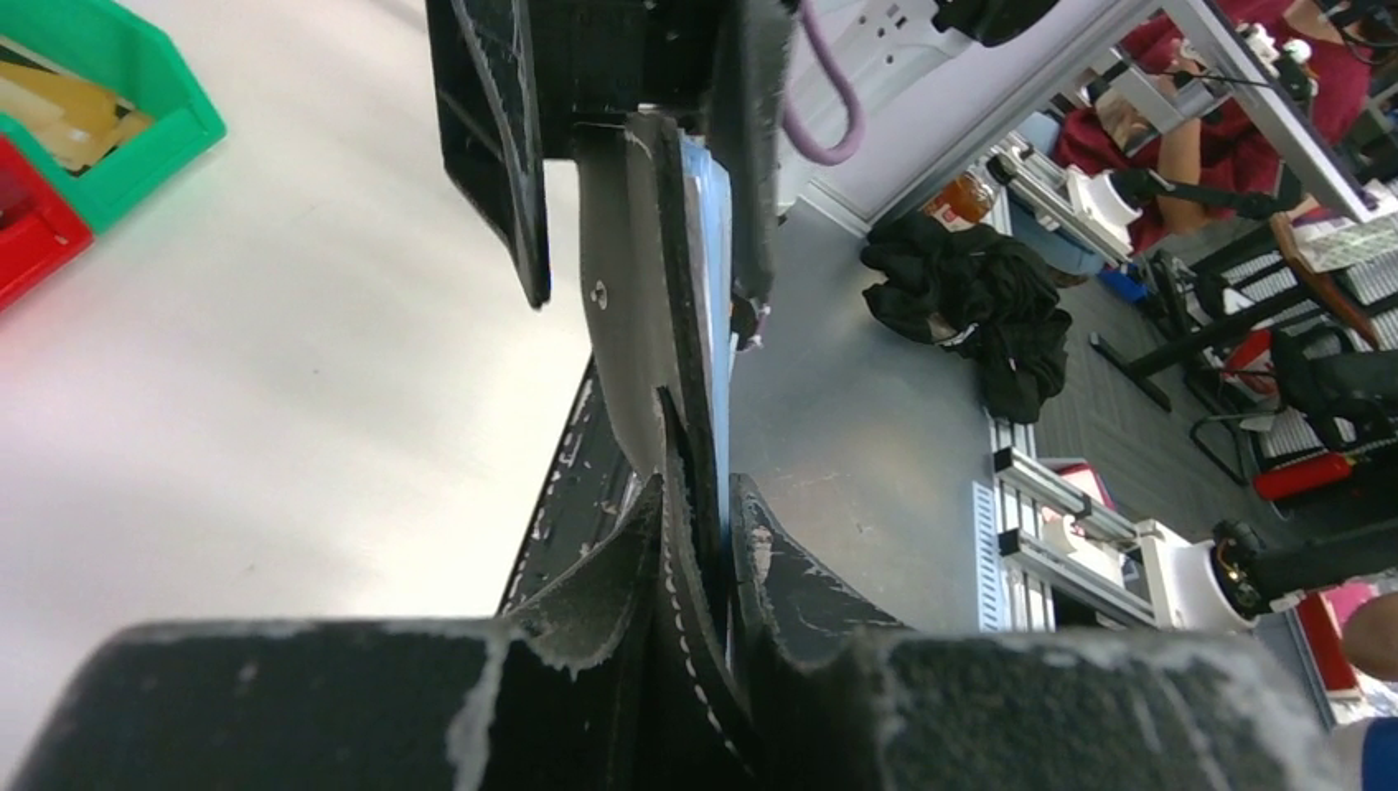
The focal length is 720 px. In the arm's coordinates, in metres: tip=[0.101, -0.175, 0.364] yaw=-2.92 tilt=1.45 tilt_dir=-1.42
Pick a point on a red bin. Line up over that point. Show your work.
Red bin: at (45, 234)
Spot straight below the gripper: (396, 707)
Gap right in the picture ≈ -0.236 m
Gap up in the picture ≈ 0.221 m
Picture right, in the arm's axes = (cos(yaw), sin(yaw)) = (cos(-2.92), sin(-2.92)) = (-0.976, -0.220)
Picture up, in the arm's axes = (-sin(yaw), cos(yaw)) = (0.220, -0.976)
Move = gap right * picture right + gap up * picture up = -0.236 * (-0.976, -0.220) + 0.221 * (0.220, -0.976) = (0.279, -0.164) m
New position = tip + move = (0.101, -0.175) + (0.279, -0.164) = (0.380, -0.339) m
Length of the move = sqrt(0.279^2 + (-0.164)^2) = 0.324 m
Lined up to begin with (within 0.02 m)? 0.324 >= 0.02, so no
